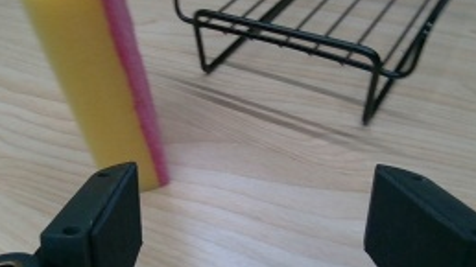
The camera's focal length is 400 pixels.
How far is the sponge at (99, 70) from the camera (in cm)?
14.6
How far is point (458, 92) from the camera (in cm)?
22.8
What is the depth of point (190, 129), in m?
0.23
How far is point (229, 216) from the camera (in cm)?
18.8
